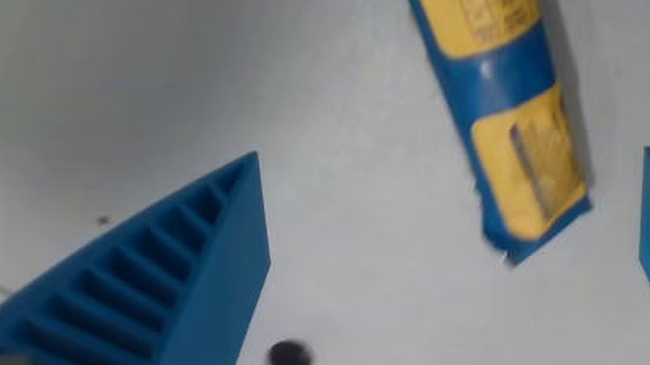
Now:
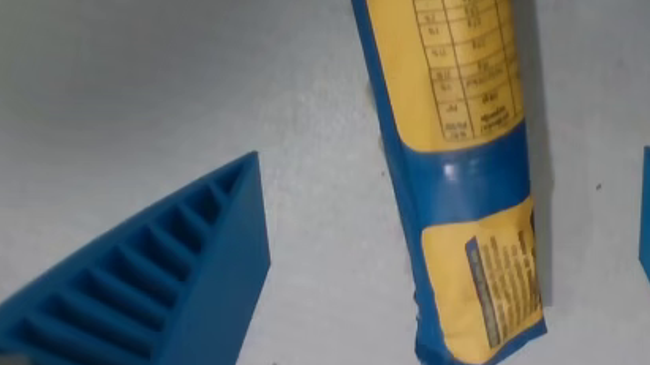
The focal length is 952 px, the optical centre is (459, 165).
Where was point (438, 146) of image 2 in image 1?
[472, 49]
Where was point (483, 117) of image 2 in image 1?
[505, 18]
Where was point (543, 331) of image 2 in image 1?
[587, 207]
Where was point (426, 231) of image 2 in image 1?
[475, 125]
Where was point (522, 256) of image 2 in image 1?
[558, 136]
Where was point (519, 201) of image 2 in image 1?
[547, 87]
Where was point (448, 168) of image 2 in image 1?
[483, 67]
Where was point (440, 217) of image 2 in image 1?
[484, 110]
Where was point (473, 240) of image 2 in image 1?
[515, 127]
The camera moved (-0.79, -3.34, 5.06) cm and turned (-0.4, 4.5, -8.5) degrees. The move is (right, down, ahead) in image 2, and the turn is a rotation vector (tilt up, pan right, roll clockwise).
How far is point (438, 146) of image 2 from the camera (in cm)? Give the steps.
Match in image 1: (472, 49)
Lens distortion: small
Without the rotation = (472, 49) rotated by (0.4, -4.5, 8.5) degrees = (415, 40)
Parallax in y = 40 - 146 = -106 px
Pixels from centre = 40 - 165 = -125 px
Depth = (focal length * move down - pixels from centre * move ahead) / parallax = (952 * (-3.34) - (-125) * 5.06) / (-106) = (-3179.68 - (-632.5)) / (-106) = -2547.18 / (-106) = 24.0 cm
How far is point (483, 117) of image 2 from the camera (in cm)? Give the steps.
Match in image 1: (505, 18)
Lens distortion: small
Without the rotation = (505, 18) rotated by (0.4, -4.5, 8.5) degrees = (452, 14)
Parallax in y = 14 - 117 = -103 px
Pixels from centre = 14 - 165 = -151 px
Depth = (focal length * move down - pixels from centre * move ahead) / parallax = (952 * (-3.34) - (-151) * 5.06) / (-103) = (-3179.68 - (-764.06)) / (-103) = -2415.62 / (-103) = 23.5 cm
